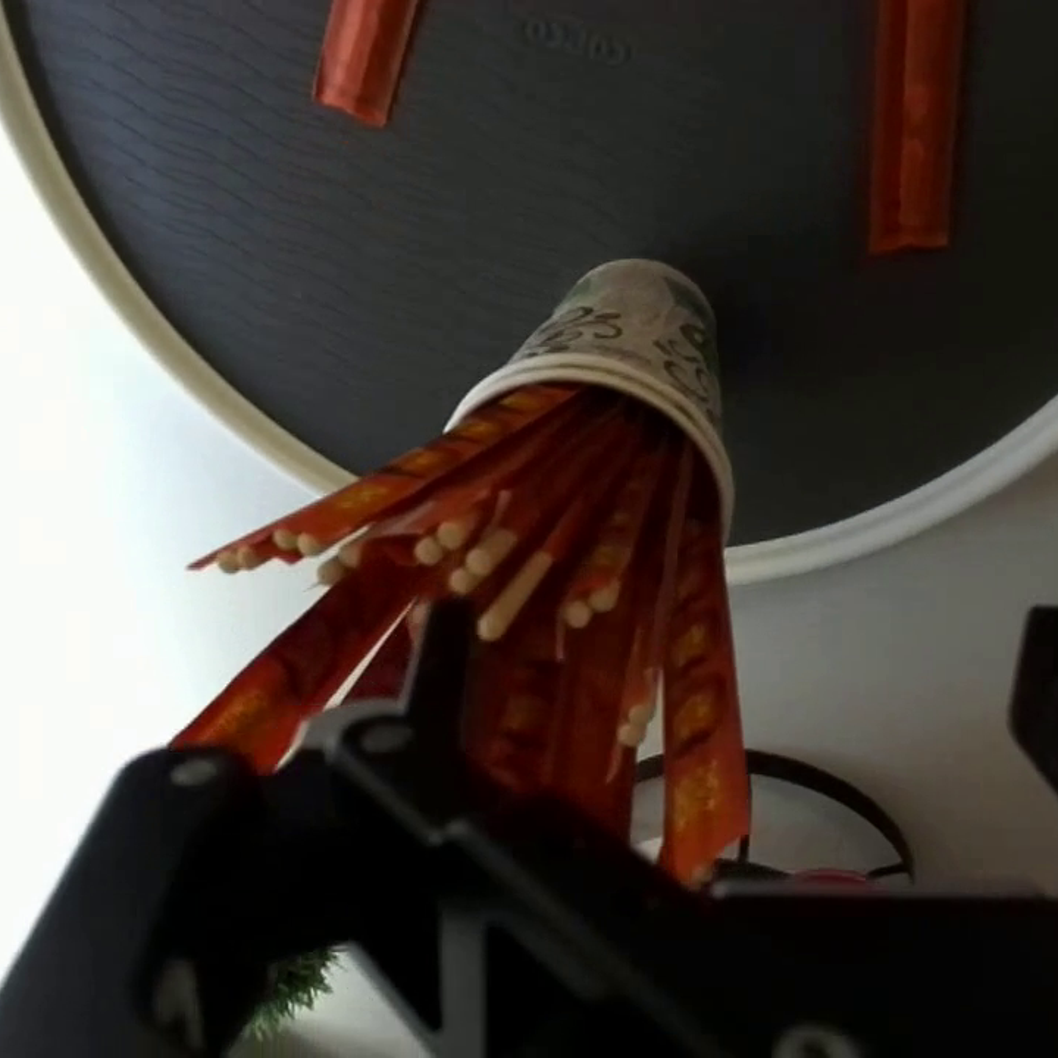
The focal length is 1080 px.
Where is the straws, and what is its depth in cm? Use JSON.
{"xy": [538, 588], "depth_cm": 21.4}
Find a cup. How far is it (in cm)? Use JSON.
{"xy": [631, 318], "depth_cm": 34.0}
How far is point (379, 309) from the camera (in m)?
0.432
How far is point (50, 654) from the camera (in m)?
0.619
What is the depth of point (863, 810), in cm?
54.5
